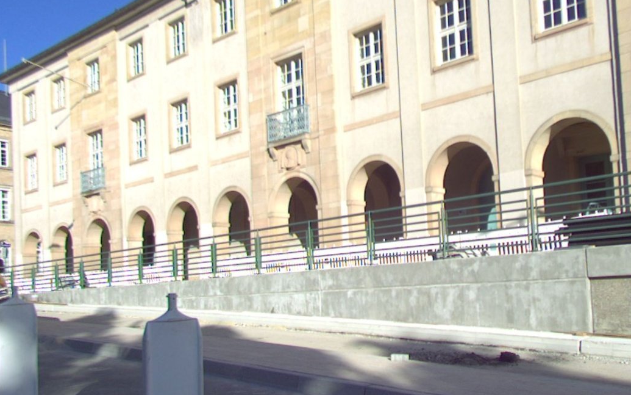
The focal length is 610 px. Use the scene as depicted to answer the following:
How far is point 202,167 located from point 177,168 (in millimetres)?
1892

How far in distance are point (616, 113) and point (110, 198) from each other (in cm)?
2419

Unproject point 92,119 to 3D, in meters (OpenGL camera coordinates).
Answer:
(-11.31, 3.79, -32.82)

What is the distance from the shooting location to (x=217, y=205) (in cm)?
2593

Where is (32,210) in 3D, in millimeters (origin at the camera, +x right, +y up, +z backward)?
(-16239, -797, -36836)

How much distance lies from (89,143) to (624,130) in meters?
27.0

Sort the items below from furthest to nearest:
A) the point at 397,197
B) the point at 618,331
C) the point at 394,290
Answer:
the point at 397,197 > the point at 394,290 > the point at 618,331

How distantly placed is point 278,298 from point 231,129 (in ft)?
38.3

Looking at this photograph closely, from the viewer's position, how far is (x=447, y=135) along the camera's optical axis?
60.1 ft

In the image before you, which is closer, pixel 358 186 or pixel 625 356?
pixel 625 356

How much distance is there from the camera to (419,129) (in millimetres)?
19007

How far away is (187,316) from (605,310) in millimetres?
11456

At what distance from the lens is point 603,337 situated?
31.1ft

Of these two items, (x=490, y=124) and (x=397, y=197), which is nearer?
(x=490, y=124)

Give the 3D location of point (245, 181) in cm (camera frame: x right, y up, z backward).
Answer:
(-271, 60, -2467)

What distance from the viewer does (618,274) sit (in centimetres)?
974

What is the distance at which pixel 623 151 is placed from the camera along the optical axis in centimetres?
1453

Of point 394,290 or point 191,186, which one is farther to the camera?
point 191,186

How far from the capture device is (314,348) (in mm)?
11184

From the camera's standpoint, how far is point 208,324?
16.6 m

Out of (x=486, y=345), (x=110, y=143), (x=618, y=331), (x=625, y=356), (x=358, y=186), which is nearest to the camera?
(x=625, y=356)

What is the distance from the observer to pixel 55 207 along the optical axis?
115ft

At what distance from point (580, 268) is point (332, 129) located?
12.6 meters
